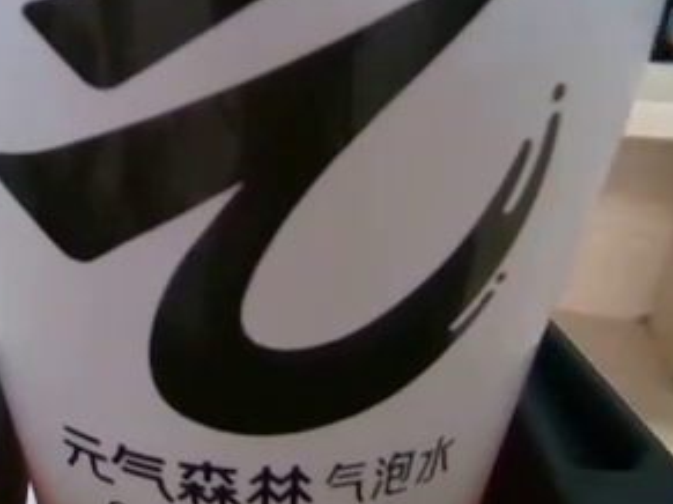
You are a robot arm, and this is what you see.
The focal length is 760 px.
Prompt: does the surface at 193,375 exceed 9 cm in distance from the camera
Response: no

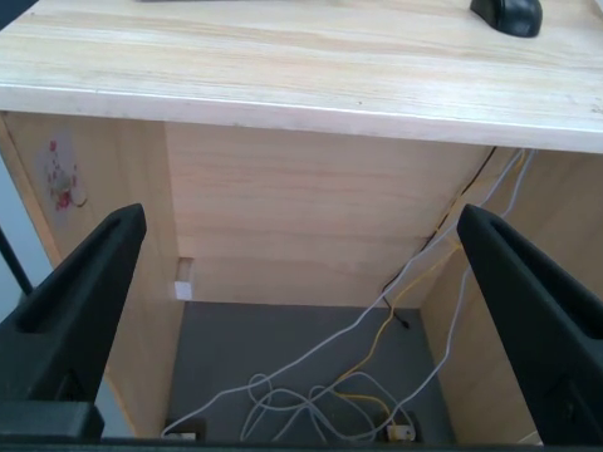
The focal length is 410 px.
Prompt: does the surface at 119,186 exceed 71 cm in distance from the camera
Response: no

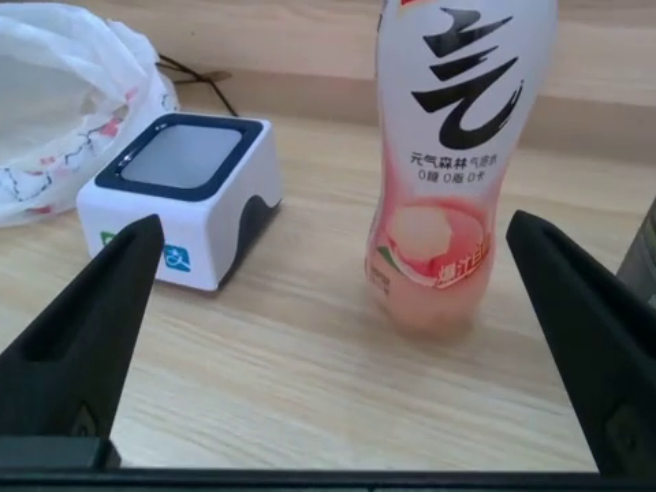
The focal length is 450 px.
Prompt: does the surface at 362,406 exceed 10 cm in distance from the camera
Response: yes

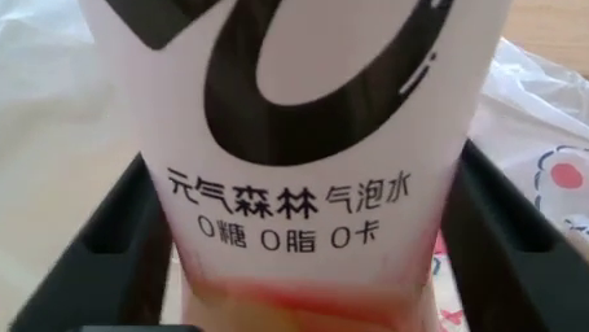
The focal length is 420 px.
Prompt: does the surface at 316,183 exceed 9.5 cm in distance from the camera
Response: no

